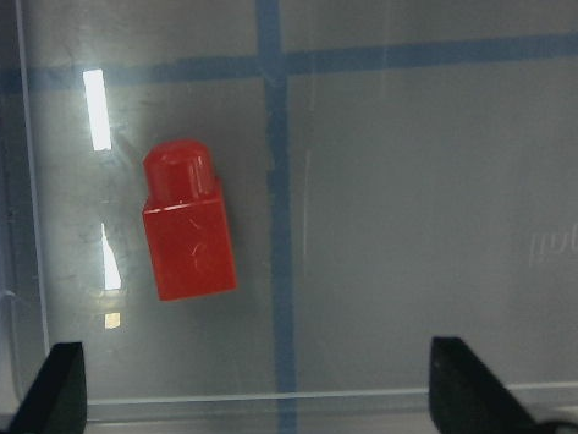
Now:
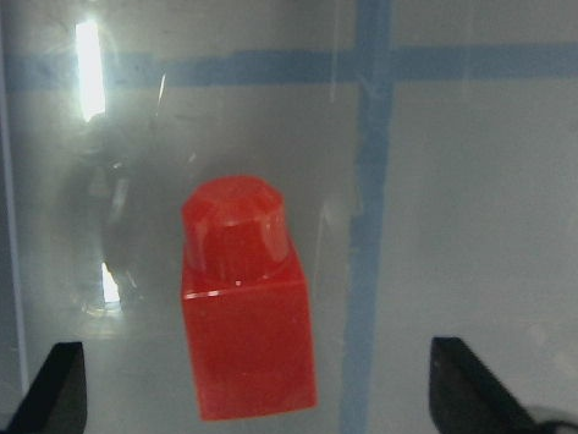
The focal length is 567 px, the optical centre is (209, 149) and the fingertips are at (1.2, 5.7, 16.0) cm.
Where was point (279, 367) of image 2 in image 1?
[208, 260]
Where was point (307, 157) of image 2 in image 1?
[231, 128]
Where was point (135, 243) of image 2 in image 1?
[116, 192]
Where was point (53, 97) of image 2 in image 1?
[59, 93]
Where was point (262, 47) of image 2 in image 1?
[194, 55]
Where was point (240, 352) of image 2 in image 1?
[182, 249]
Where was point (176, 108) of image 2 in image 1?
[140, 97]
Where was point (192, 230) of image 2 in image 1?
[149, 170]
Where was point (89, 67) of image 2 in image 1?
[82, 73]
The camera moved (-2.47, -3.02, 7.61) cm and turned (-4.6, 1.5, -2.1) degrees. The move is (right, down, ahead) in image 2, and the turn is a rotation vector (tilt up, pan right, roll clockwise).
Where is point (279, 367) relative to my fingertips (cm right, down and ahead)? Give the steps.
Same point in image 1: (208, 260)
Lens distortion: small
Without the rotation = (208, 260) rotated by (4.6, -1.5, 2.1) degrees = (190, 213)
Shift in y = 213 - 367 = -154 px
Pixels from centre = 213 - 149 = 64 px
Depth = (focal length * move down - pixels from centre * move ahead) / shift = (567 * (-3.02) - 64 * 7.61) / (-154) = (-1712.34 - 487.04) / (-154) = -2199.38 / (-154) = 14.3 cm
Right of the camera = (x - centre x) * depth / focal length = (279 - 209) * 14.3 / 567 = 1.8 cm
Down from the camera = (y - centre y) * depth / focal length = (367 - 149) * 14.3 / 567 = 5.5 cm
From the fingertips = (right, down, depth) - fingertips = (1.8, 5.5, 14.3) - (1.2, 5.7, 16.0) = (0.6, -0.2, -1.7) cm
Would the fingertips close on that exact spot? yes
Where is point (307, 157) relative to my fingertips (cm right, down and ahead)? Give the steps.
Same point in image 1: (231, 128)
Lens distortion: small
Without the rotation = (231, 128) rotated by (4.6, -1.5, 2.1) degrees = (218, 83)
Shift in x = 218 - 307 = -89 px
Pixels from centre = 218 - 209 = 9 px
Depth = (focal length * move right - pixels from centre * move ahead) / shift = (567 * (-2.47) - 9 * 7.61) / (-89) = (-1400.49 - 68.49) / (-89) = -1468.98 / (-89) = 16.5 cm
Right of the camera = (x - centre x) * depth / focal length = (307 - 209) * 16.5 / 567 = 2.9 cm
Down from the camera = (y - centre y) * depth / focal length = (157 - 149) * 16.5 / 567 = 0.2 cm
From the fingertips = (right, down, depth) - fingertips = (2.9, 0.2, 16.5) - (1.2, 5.7, 16.0) = (1.7, -5.5, 0.5) cm
Would the fingertips close on that exact spot? no
